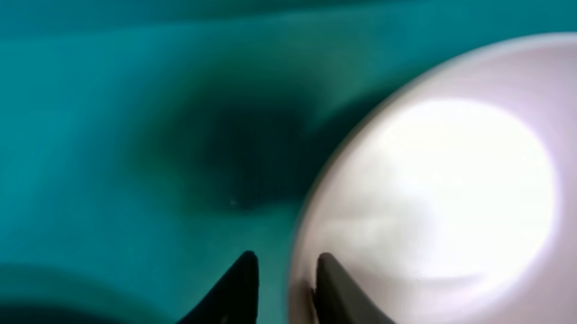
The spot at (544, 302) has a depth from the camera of 122 millimeters.
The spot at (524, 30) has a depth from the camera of 105 millimeters.
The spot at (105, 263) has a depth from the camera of 116 millimeters.
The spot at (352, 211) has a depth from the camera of 115 millimeters.
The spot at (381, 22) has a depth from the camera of 103 millimeters.
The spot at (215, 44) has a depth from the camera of 102 millimeters.
